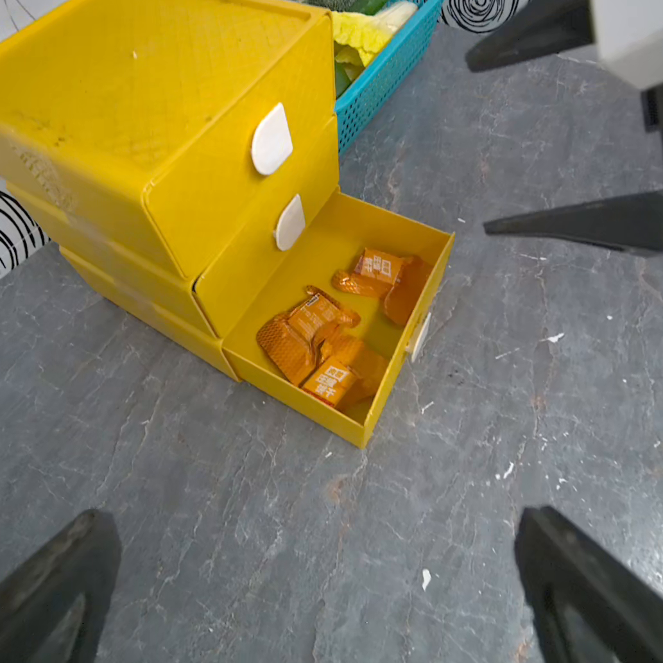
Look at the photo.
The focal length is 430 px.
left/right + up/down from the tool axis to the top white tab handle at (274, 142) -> For a straight-on approach to the top white tab handle at (274, 142), shift the end effector 2.6 centimetres to the left and 3.7 centimetres up.
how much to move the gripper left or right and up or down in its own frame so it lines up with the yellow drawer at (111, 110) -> To line the gripper up with the yellow drawer at (111, 110) in its own frame, it should move 12.2 centimetres to the left and 5.7 centimetres up.
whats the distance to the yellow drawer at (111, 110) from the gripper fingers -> Measured from the fingertips, the yellow drawer at (111, 110) is 25.0 centimetres away.
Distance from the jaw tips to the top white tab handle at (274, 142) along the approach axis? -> To be level with the top white tab handle at (274, 142), the gripper must still advance 22.4 centimetres.
